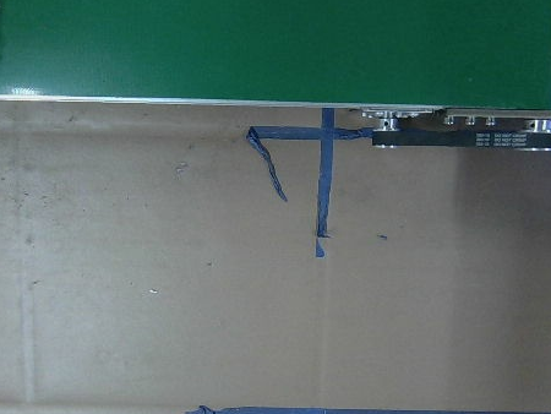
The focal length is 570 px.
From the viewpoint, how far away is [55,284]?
47.0 cm

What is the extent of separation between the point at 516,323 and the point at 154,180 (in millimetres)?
327

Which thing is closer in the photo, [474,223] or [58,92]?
[58,92]

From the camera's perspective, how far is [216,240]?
47.2 cm

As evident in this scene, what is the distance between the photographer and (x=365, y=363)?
0.486 meters

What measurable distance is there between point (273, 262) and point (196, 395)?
134 millimetres

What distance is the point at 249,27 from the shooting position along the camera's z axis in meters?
0.388

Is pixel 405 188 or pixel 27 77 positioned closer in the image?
pixel 27 77

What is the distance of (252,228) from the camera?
1.547 feet

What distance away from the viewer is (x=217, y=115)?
0.462 meters

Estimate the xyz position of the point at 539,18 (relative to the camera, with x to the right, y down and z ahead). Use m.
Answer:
(0.177, -0.126, 0.395)

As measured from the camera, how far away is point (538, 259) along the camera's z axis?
0.483 m

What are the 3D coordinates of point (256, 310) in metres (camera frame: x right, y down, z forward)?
(-0.016, 0.088, 0.478)

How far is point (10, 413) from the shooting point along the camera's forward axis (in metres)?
0.479

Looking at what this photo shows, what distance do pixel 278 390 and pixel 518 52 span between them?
32.0cm

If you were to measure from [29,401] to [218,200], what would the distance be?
9.44 inches

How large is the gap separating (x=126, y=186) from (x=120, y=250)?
54 millimetres

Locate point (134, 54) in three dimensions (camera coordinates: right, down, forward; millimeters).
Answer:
(-96, -103, 387)

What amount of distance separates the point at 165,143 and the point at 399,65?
0.192 metres

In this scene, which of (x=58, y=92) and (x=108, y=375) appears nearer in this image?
(x=58, y=92)

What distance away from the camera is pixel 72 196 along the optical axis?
0.464 meters
